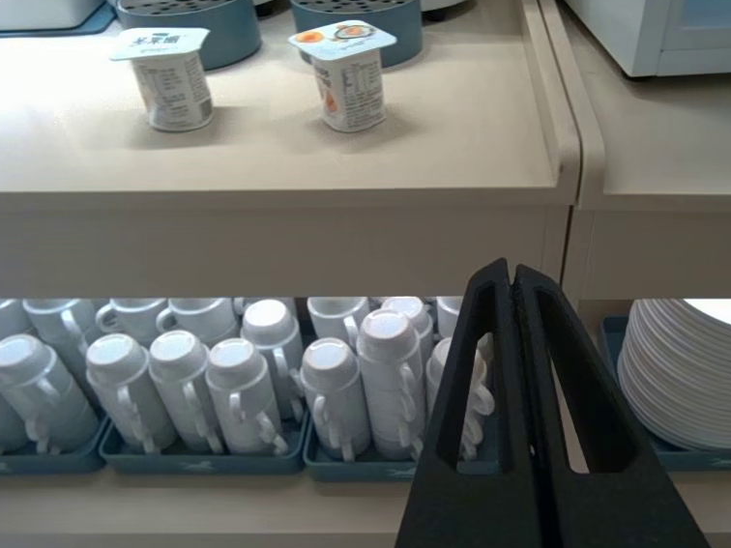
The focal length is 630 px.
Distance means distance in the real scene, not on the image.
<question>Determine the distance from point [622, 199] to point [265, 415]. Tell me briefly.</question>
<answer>Just about 21.4 in.</answer>
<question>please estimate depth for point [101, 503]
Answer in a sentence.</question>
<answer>Point [101, 503] sits about 33.7 in away.</answer>
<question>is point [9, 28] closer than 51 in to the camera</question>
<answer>Yes.</answer>
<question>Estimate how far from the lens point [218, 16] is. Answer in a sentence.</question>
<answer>The depth is 23.4 in.</answer>
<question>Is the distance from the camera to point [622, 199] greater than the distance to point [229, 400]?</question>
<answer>No.</answer>
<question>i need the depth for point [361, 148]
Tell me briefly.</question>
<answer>18.8 in.</answer>
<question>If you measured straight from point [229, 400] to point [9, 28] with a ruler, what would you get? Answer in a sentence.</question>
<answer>I'd say 17.7 in.</answer>
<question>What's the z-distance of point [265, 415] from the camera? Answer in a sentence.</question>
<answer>I'd estimate 31.7 in.</answer>
